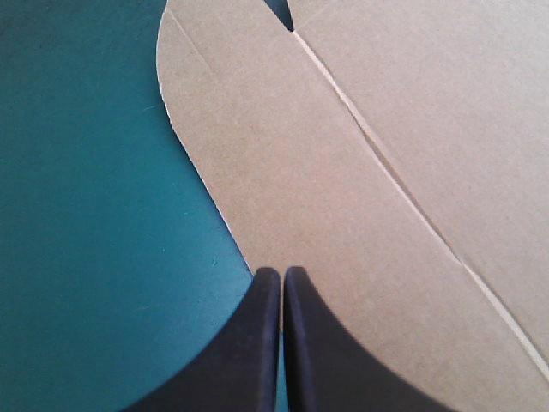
> closer one? the surface at (140, 236) / the surface at (416, 338)
Answer in a sentence.
The surface at (416, 338) is closer to the camera.
> Is it the surface at (234, 396) or the surface at (85, 145) that's closer to the camera? Answer in a sentence.
The nearer one is the surface at (234, 396).
> What's the 3D distance the surface at (234, 396) to the surface at (416, 338)? Answer in a sentence.
My estimate is 185 mm.
> I'm trying to tell which is farther from the camera, the surface at (380, 381) or the surface at (80, 258). Answer in a sentence.
The surface at (80, 258), it's more distant.
> Please report the distance between the lens and the surface at (75, 180). Answer in a sentence.
That's 273 mm.
> Measure the surface at (75, 180) to the surface at (140, 236), straight line. Tell me briefly.
Looks like 59 mm.
> Roughly how far is the surface at (380, 381) from the surface at (80, 258) in the actual scene? Tell me briefly.
230 mm
